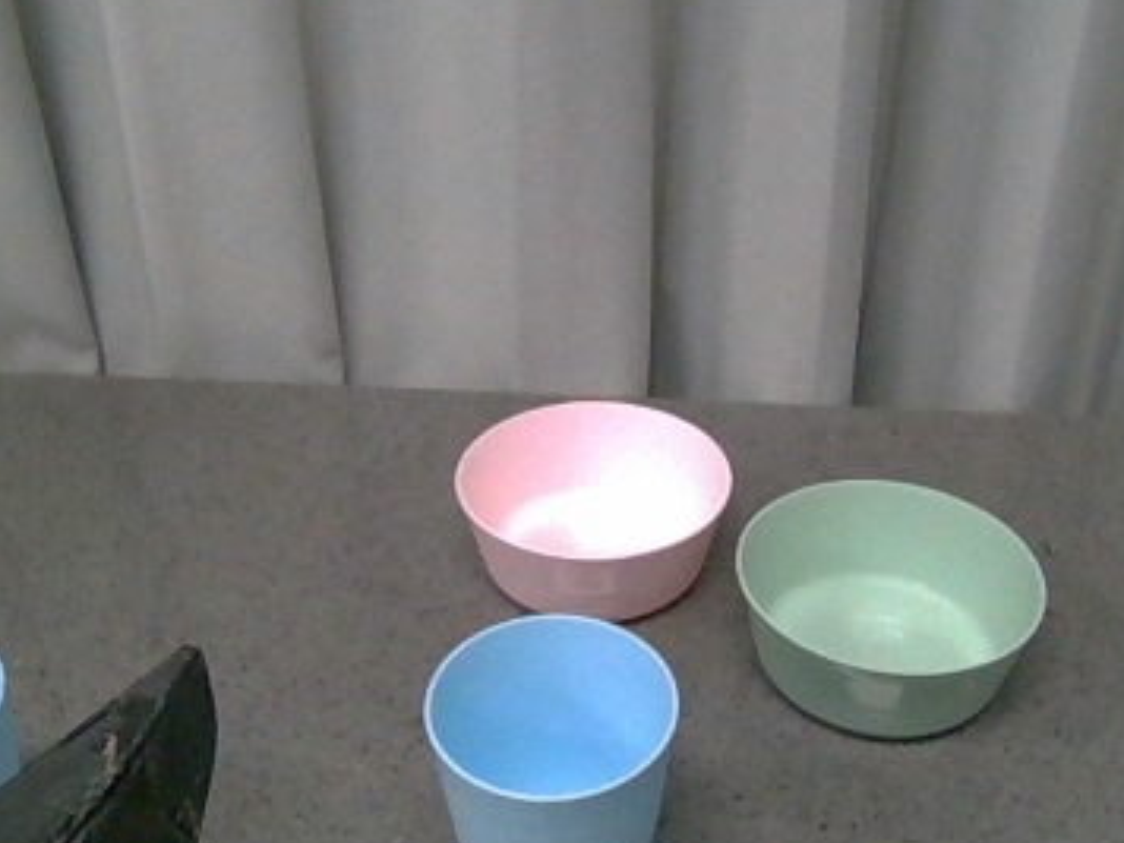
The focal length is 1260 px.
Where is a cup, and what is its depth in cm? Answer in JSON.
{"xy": [547, 708], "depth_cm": 42.7}
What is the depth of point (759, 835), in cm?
44.0
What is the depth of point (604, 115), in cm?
61.3
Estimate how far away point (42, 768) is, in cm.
8.2
